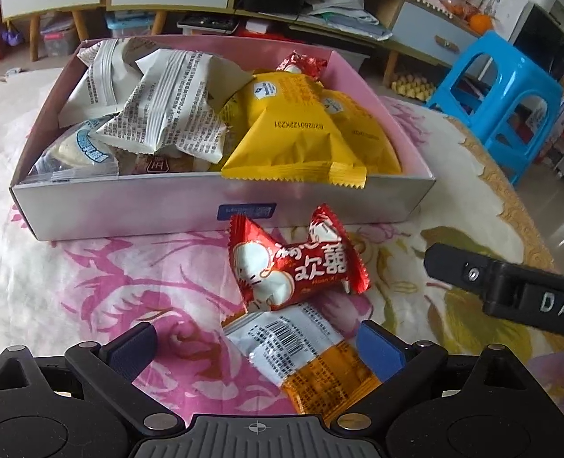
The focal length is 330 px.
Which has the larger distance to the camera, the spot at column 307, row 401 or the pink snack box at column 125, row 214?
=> pink snack box at column 125, row 214
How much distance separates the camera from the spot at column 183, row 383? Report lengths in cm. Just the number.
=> 13.3
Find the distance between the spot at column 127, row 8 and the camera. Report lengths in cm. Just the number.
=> 75.0
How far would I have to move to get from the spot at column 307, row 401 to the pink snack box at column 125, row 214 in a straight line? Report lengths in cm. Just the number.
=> 12.5
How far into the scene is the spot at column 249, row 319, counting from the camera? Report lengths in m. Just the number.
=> 0.150
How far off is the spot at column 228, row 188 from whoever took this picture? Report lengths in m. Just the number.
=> 0.158
